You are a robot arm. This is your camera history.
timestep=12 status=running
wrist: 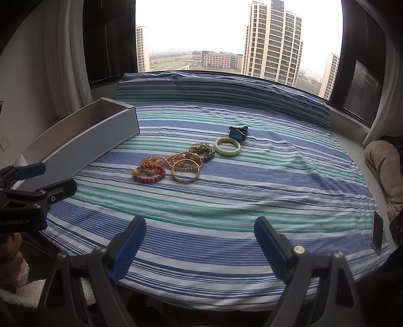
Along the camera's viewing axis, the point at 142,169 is 37.2 cm out.
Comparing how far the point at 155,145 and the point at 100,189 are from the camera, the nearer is the point at 100,189.
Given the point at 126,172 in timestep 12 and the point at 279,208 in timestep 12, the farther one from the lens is the point at 126,172 in timestep 12.
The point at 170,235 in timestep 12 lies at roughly 25.9 cm from the camera.
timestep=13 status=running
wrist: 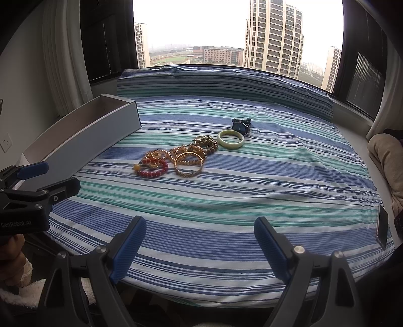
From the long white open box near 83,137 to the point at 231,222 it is 42.0 cm.
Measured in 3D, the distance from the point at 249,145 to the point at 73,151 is 49.3 cm.
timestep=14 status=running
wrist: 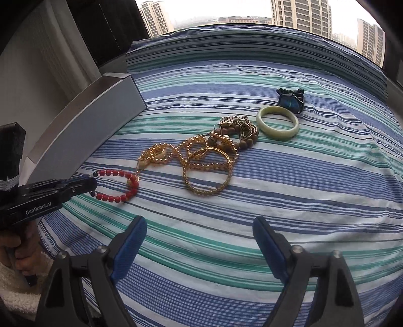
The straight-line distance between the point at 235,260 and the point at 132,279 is 13.2 cm.
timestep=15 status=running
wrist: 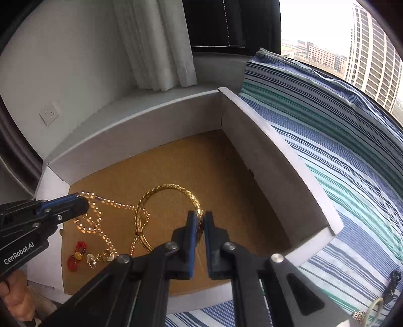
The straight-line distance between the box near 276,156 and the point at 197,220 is 12.4 cm.
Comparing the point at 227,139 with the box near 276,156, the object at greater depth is the point at 227,139.
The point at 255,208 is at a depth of 22.4 cm.
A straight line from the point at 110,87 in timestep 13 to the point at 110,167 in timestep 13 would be 66.6 cm long.
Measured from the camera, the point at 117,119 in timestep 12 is 39.6 cm away.
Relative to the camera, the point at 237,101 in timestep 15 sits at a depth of 23.6 cm.
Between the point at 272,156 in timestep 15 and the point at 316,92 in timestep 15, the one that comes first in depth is the point at 272,156 in timestep 15.
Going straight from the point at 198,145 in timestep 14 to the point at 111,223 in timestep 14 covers 18.6 cm.
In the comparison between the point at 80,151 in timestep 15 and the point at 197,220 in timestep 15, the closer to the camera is the point at 197,220 in timestep 15.
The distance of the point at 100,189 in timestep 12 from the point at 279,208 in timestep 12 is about 41.9 cm.
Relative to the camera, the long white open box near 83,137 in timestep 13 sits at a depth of 32.5 cm.
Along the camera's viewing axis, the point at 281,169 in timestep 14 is 19.0 cm out.
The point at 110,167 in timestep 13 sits 36.1 cm from the camera.
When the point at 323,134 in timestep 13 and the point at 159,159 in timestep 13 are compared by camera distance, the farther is the point at 323,134 in timestep 13.
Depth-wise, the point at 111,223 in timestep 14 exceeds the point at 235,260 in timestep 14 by 5.4 cm.
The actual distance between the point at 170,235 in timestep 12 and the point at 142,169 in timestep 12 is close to 19.0 cm.
